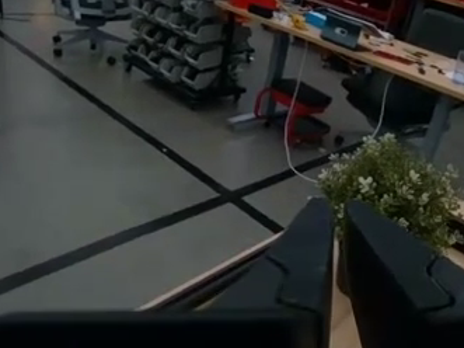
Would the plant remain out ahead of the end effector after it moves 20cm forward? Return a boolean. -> True
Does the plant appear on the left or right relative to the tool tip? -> Right.
